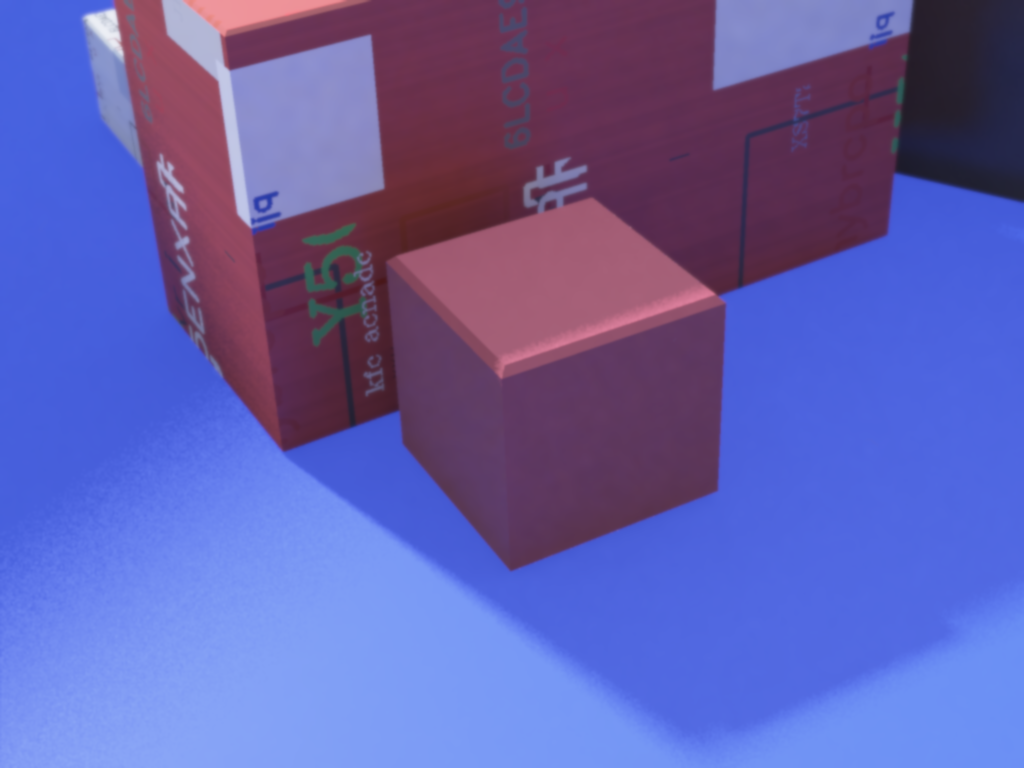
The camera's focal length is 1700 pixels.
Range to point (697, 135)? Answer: The depth is 36.1 centimeters.
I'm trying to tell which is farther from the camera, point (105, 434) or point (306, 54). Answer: That would be point (105, 434).
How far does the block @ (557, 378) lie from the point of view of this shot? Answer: 29.3 centimeters, roughly.
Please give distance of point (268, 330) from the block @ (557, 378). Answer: I'd say 6.6 centimeters.
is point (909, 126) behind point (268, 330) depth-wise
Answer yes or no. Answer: yes
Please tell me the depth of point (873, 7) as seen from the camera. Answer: Depth: 36.9 centimeters.
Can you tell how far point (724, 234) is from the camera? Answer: Point (724, 234) sits about 37.9 centimeters away.
